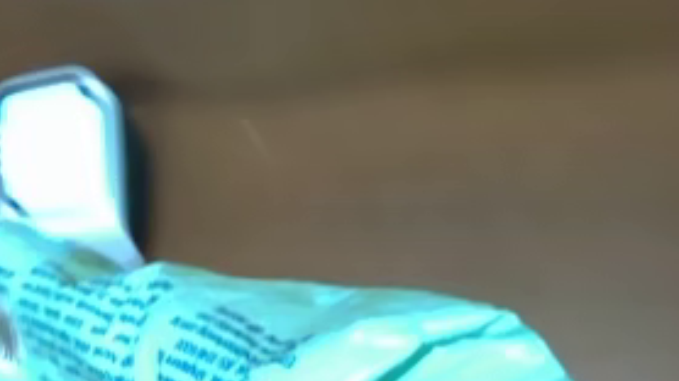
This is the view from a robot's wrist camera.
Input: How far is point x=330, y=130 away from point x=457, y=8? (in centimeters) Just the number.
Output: 12
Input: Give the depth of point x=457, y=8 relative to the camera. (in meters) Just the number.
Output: 0.53
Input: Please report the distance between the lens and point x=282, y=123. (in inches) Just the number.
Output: 23
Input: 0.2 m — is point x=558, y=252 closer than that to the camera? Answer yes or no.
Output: no
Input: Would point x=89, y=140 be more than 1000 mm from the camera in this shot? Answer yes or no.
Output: no
